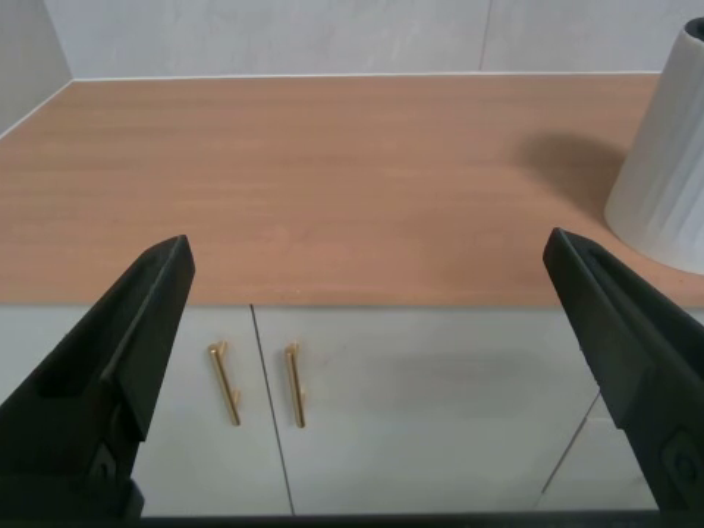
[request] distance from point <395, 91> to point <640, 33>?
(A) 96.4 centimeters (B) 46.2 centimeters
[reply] B
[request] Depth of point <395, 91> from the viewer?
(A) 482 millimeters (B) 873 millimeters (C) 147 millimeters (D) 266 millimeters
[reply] B
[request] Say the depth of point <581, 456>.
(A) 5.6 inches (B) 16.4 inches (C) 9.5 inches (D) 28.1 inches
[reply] D
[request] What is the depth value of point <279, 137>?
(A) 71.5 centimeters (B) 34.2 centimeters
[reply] A
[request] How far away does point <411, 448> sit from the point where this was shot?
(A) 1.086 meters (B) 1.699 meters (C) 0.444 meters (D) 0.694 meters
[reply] D
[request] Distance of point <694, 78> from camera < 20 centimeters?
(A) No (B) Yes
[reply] A
